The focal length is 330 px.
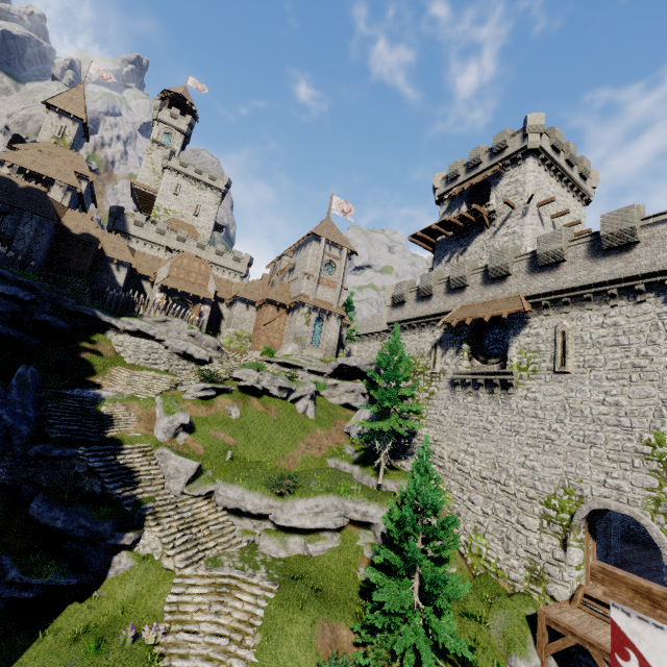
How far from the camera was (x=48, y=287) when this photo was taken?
23.8 meters

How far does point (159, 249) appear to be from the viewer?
5156 centimetres

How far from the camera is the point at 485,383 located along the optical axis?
20438mm

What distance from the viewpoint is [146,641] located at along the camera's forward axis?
37.9ft

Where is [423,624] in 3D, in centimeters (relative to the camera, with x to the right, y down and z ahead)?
(342, 1106, 1266)

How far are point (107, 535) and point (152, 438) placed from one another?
655 centimetres

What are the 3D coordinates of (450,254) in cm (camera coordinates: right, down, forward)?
(1166, -782, 3316)

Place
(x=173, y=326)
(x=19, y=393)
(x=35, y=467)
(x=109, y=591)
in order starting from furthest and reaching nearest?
(x=173, y=326) > (x=19, y=393) > (x=35, y=467) > (x=109, y=591)

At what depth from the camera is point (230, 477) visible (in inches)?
757

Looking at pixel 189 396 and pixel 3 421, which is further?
pixel 189 396

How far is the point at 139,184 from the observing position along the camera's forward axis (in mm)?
57688

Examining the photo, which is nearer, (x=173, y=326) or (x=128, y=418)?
(x=128, y=418)

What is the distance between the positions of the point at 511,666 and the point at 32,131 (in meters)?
117

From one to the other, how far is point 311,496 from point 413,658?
25.9 feet

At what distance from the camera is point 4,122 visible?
75.6 m

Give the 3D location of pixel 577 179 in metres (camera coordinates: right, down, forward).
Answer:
(22.96, -14.44, 31.33)

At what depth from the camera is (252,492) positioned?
1800cm

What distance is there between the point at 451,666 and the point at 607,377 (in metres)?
13.4

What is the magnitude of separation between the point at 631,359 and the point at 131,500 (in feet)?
78.2

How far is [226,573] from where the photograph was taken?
14195 mm

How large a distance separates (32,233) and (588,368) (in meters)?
40.0

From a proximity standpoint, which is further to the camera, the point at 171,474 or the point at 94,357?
the point at 94,357

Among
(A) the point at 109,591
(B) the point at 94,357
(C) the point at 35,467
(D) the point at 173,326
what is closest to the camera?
(A) the point at 109,591
